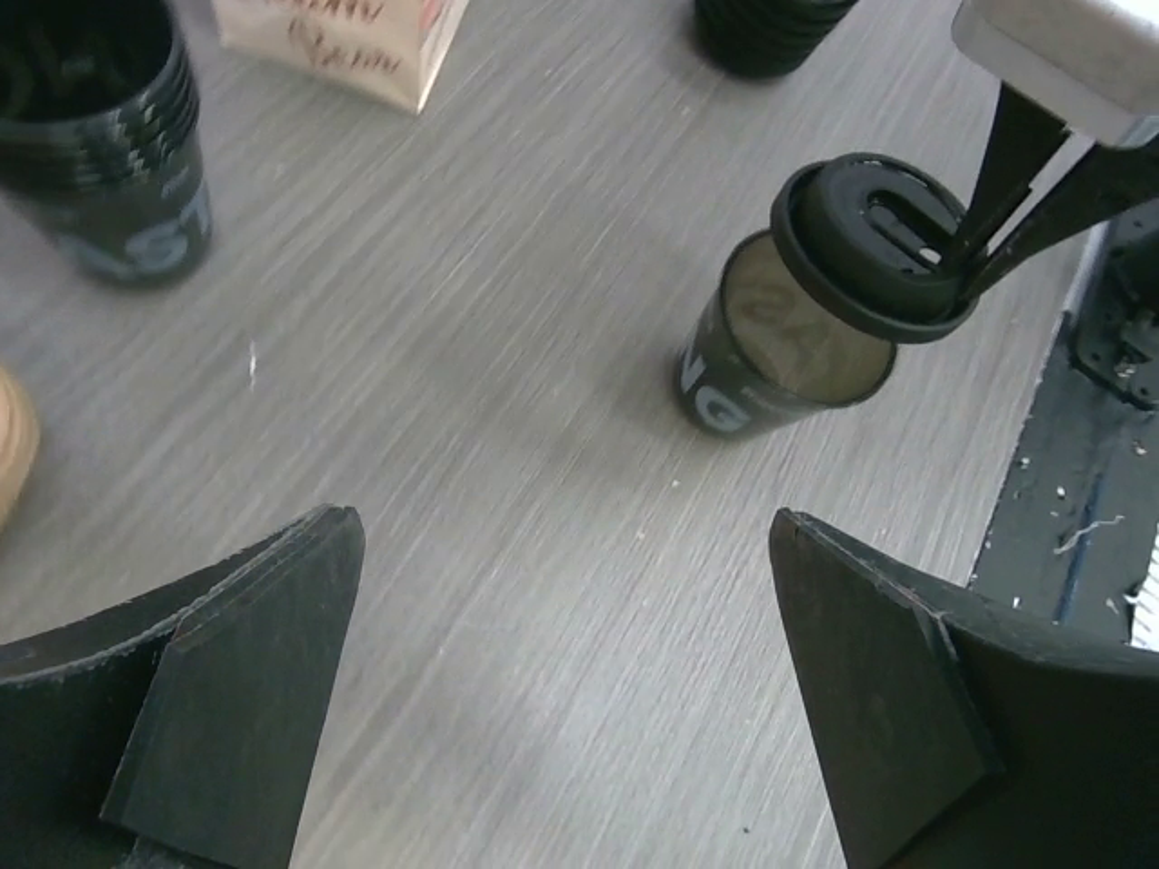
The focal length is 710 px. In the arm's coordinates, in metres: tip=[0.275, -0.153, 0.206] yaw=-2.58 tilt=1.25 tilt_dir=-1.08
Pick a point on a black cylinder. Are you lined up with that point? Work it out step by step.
Black cylinder: at (754, 37)
Where the gripper would land if lowered straight down: (477, 627)
Error right in the picture ≈ 0.152 m
Error up in the picture ≈ 0.358 m
Picture right, in the arm's axes = (cos(yaw), sin(yaw)) = (cos(-2.58), sin(-2.58)) = (-0.846, -0.533)
Picture up, in the arm's axes = (-sin(yaw), cos(yaw)) = (0.533, -0.846)
Move = error right × picture right + error up × picture up = 0.152 × (-0.846, -0.533) + 0.358 × (0.533, -0.846) = (0.062, -0.384) m
Target = tip + move = (0.275, -0.153) + (0.062, -0.384) = (0.337, -0.537) m
Distance to move = √(0.062² + (-0.384)²) = 0.389 m
Lined up (within 0.02 m)? 0.389 ≥ 0.02, so no
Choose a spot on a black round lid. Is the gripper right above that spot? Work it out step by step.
Black round lid: at (862, 225)
Where the gripper would land if lowered straight down: (477, 627)
Error right in the picture ≈ 0.121 m
Error up in the picture ≈ 0.129 m
Picture right, in the arm's axes = (cos(yaw), sin(yaw)) = (cos(-2.58), sin(-2.58)) = (-0.846, -0.533)
Picture up, in the arm's axes = (-sin(yaw), cos(yaw)) = (0.533, -0.846)
Move = error right × picture right + error up × picture up = 0.121 × (-0.846, -0.533) + 0.129 × (0.533, -0.846) = (-0.034, -0.174) m
Target = tip + move = (0.275, -0.153) + (-0.034, -0.174) = (0.241, -0.327) m
Distance to move = √((-0.034)² + (-0.174)²) = 0.177 m
Lined up (within 0.02 m)? 0.177 ≥ 0.02, so no
